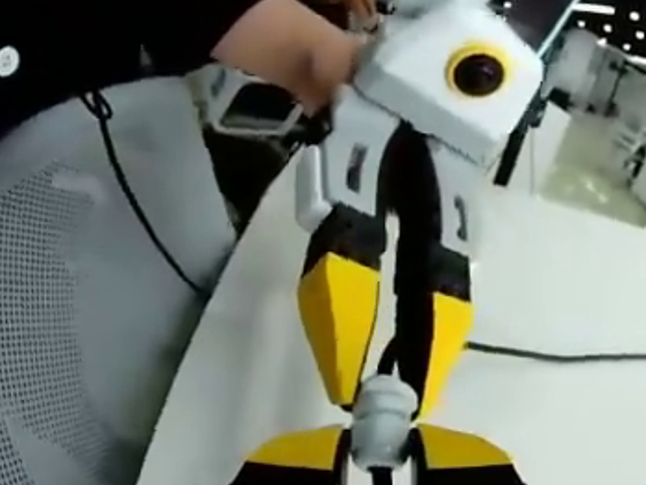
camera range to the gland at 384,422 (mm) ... 109
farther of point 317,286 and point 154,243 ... point 154,243
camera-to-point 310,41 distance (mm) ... 255
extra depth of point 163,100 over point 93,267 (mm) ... 74
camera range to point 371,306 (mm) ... 130
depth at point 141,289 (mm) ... 256
